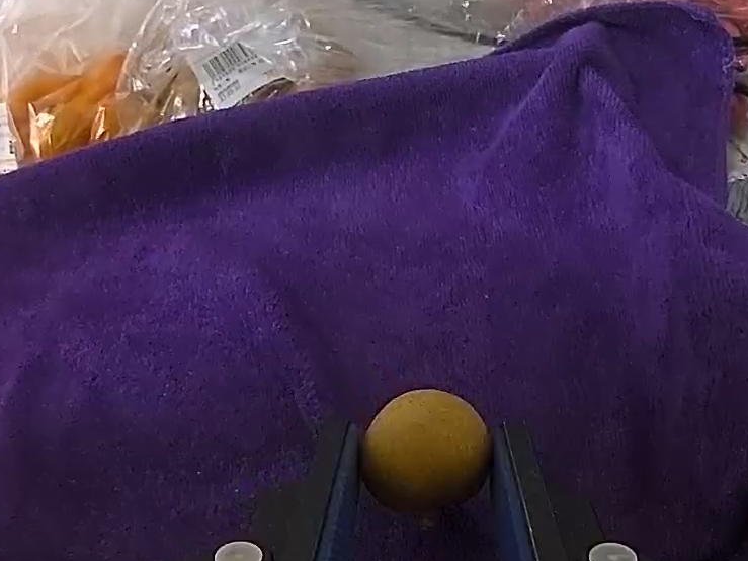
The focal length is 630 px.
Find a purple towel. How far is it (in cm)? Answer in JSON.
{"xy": [67, 371], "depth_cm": 18.1}
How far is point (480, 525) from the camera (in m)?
0.128
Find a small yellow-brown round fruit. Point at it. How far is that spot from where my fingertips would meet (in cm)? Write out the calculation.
Where the fingertips would meet: pixel (430, 454), depth ≈ 12.9 cm
Small yellow-brown round fruit: pixel (426, 449), depth ≈ 10.9 cm
Forward = object depth - fingertip depth = 10.9 - 12.9 = -2.0 cm
Right of the fingertips ≈ -0.1 cm
Down from the fingertips ≈ -0.7 cm
Total distance = √(forward² + right² + down²) = √((-2.0)² + (-0.1)² + (-0.7)²) = 2.1 cm
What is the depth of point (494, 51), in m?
0.222
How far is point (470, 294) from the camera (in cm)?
17.7
